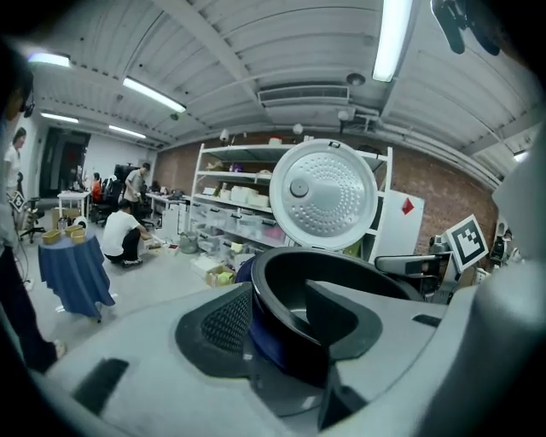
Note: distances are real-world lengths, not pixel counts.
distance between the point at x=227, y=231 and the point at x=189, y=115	2.99 m
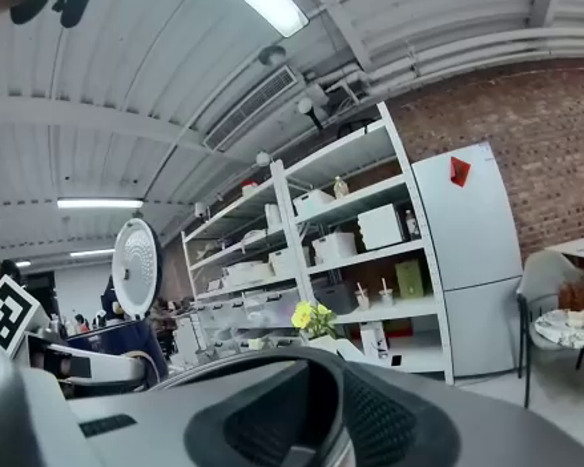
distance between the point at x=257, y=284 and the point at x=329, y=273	0.74 m
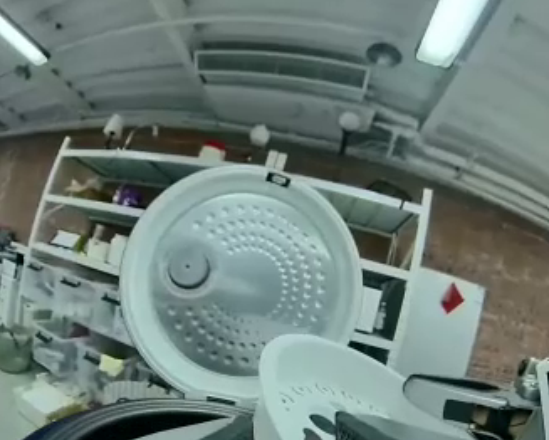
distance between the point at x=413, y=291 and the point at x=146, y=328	1.48 m
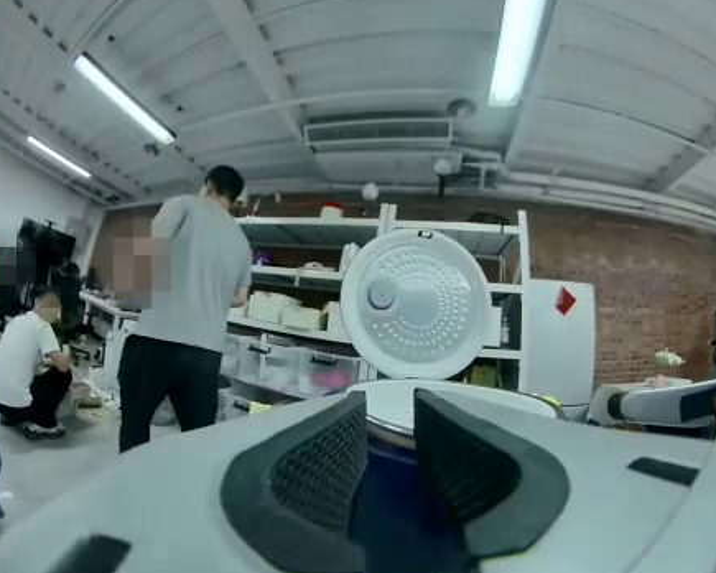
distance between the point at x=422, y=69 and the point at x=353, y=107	0.69 m
